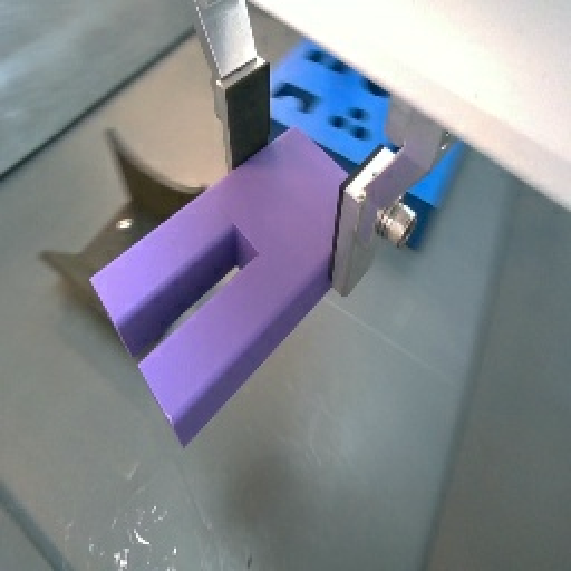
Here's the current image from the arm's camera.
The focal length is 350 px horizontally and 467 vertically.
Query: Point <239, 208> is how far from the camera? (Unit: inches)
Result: Approx. 5.2 inches
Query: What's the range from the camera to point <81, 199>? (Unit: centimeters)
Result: Approx. 39.7 centimeters
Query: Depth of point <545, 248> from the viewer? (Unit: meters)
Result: Approx. 0.322 meters
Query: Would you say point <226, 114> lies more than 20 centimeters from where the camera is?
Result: No
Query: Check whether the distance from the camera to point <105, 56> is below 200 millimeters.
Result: No
